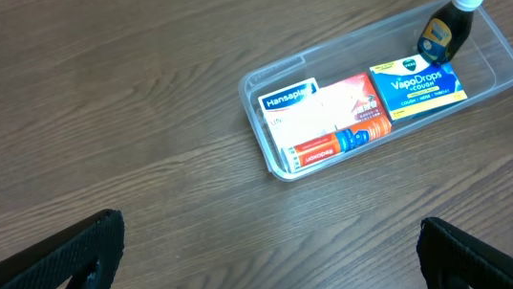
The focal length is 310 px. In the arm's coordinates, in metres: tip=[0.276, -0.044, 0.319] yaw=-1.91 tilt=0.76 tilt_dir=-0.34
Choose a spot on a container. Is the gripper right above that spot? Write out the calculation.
Container: at (488, 66)
Where the gripper would land: (269, 217)
Gap right in the picture ≈ 0.280 m
Gap up in the picture ≈ 0.186 m
Picture right, in the arm's axes = (cos(yaw), sin(yaw)) = (cos(-1.91), sin(-1.91)) = (-0.333, -0.943)
Picture up, in the arm's axes = (-sin(yaw), cos(yaw)) = (0.943, -0.333)
Move = gap right × picture right + gap up × picture up = 0.280 × (-0.333, -0.943) + 0.186 × (0.943, -0.333) = (0.082, -0.326) m
Target = tip + move = (0.276, -0.044) + (0.082, -0.326) = (0.358, -0.370) m
Length of the move = √(0.082² + (-0.326)²) = 0.336 m
Lined up (within 0.02 m)? 0.336 ≥ 0.02, so no
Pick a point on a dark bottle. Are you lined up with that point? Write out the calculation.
Dark bottle: at (445, 34)
Where the gripper would land: (269, 217)
Gap right in the picture ≈ 0.220 m
Gap up in the picture ≈ 0.219 m
Picture right, in the arm's axes = (cos(yaw), sin(yaw)) = (cos(-1.91), sin(-1.91)) = (-0.333, -0.943)
Picture up, in the arm's axes = (-sin(yaw), cos(yaw)) = (0.943, -0.333)
Move = gap right × picture right + gap up × picture up = 0.220 × (-0.333, -0.943) + 0.219 × (0.943, -0.333) = (0.133, -0.280) m
Target = tip + move = (0.276, -0.044) + (0.133, -0.280) = (0.409, -0.324) m
Length of the move = √(0.133² + (-0.280)²) = 0.310 m
Lined up (within 0.02 m)? 0.310 ≥ 0.02, so no
